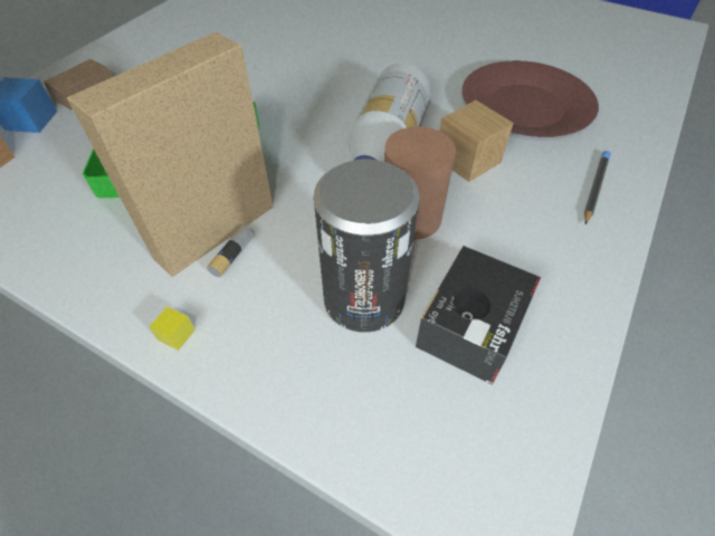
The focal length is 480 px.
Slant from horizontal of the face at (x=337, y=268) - 90 degrees
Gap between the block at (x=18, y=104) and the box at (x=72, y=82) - 1 cm
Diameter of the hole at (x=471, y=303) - 3 cm
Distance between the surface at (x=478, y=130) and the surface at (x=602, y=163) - 14 cm
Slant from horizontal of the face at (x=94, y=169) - 90 degrees
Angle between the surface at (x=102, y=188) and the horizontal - 90 degrees
